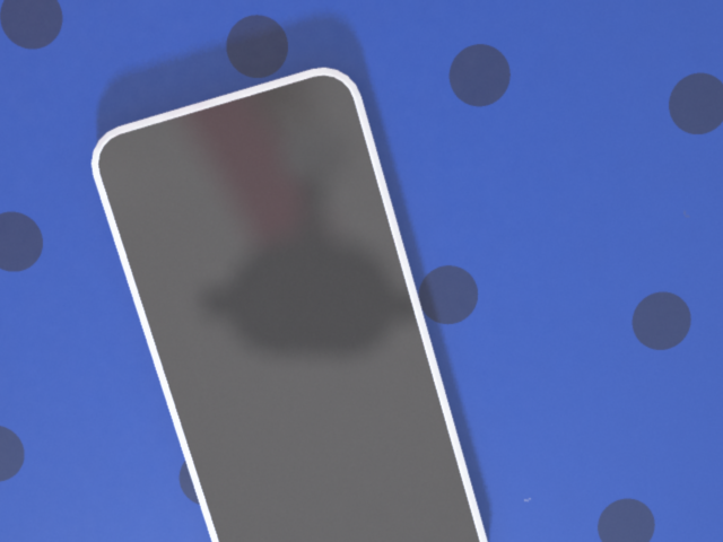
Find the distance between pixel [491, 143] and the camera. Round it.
I'd say 25cm.
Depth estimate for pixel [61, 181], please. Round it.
24cm.
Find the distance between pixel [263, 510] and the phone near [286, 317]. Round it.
Looks like 5cm.
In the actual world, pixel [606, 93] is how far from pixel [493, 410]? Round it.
Roughly 9cm.
